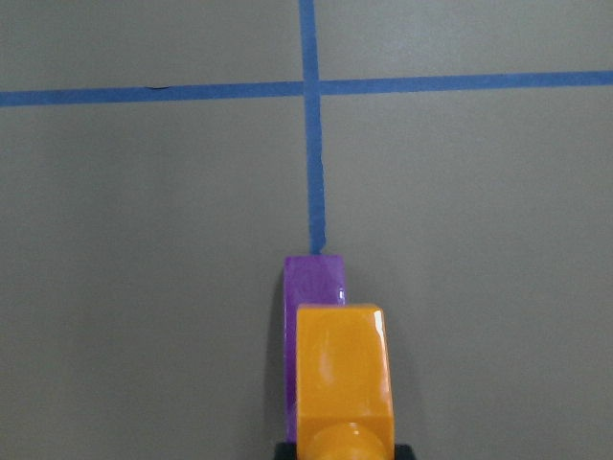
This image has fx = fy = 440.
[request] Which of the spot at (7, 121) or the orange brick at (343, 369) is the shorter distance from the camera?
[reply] the orange brick at (343, 369)
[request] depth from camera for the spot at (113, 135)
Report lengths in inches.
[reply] ~10.6 in
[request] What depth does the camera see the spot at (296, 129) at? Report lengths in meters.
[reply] ~0.271 m
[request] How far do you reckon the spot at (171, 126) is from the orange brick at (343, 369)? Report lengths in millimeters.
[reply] ~188 mm
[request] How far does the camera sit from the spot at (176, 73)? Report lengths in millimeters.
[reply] ~279 mm
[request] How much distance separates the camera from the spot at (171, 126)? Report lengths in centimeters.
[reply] ~27.1 cm
